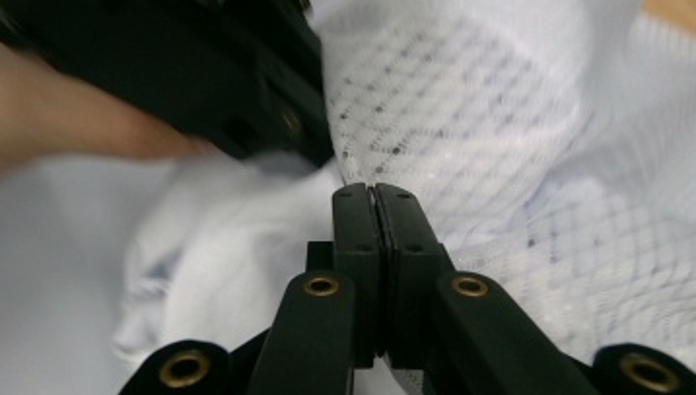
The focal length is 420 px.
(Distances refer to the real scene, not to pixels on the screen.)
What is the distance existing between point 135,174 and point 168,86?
0.14 meters

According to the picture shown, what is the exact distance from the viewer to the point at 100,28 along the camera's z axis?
86mm

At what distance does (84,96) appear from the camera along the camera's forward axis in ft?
0.35

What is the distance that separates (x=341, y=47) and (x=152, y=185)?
14.3 centimetres

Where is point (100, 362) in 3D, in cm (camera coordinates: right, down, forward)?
(-11.2, 7.5, 18.5)

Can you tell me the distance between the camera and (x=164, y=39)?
0.09 metres

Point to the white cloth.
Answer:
(216, 253)

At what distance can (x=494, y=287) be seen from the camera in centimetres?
7.3

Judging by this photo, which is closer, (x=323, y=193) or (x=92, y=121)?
(x=92, y=121)

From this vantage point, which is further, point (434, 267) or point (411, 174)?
point (411, 174)

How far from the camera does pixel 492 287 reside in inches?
2.87

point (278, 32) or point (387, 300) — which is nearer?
point (387, 300)

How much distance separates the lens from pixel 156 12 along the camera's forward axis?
86mm

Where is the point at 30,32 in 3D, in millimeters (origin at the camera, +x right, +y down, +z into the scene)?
(-65, -34, 83)

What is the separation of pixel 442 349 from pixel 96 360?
0.18 m

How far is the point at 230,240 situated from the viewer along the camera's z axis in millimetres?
151

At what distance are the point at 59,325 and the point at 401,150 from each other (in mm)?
177

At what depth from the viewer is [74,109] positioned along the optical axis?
0.11 metres
